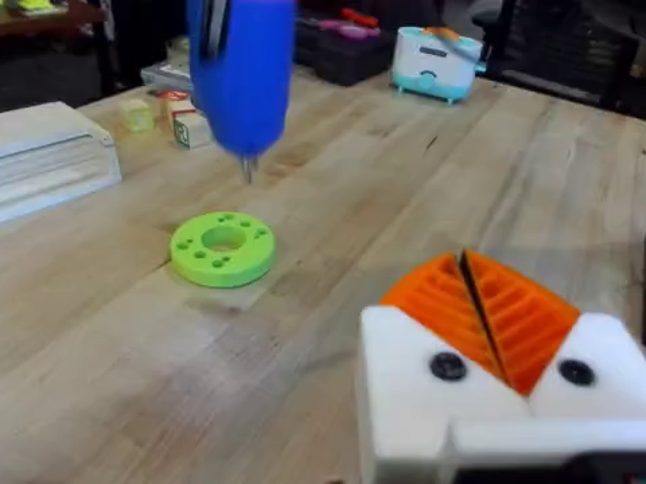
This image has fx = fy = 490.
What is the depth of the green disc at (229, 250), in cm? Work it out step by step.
True size ≈ 8.5 cm
Edge pixels: (171, 250), (273, 250)
Size in the image = 273 - 171 = 102 px
Depth = focal length × true size / size in the image = 490 × 8.5 / 102 = 40.8 cm
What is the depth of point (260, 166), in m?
0.57
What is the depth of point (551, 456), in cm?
8.2
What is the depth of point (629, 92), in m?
1.61
